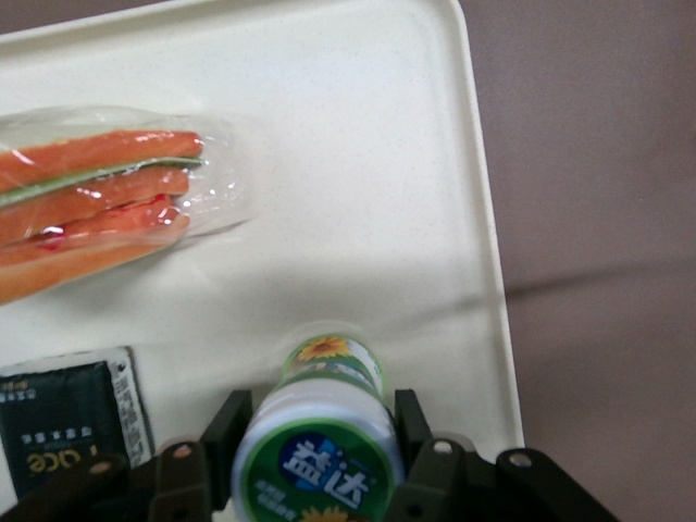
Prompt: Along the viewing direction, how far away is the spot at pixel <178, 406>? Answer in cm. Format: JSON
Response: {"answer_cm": 21.6}

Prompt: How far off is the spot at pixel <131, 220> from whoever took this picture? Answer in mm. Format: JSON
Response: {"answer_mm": 169}

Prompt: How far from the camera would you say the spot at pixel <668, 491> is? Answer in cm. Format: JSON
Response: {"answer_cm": 21.3}

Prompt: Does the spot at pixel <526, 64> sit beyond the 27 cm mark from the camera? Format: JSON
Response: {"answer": false}

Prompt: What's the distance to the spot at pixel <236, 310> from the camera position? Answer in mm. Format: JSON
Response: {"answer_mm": 209}

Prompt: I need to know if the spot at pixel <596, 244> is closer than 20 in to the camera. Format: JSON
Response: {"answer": true}

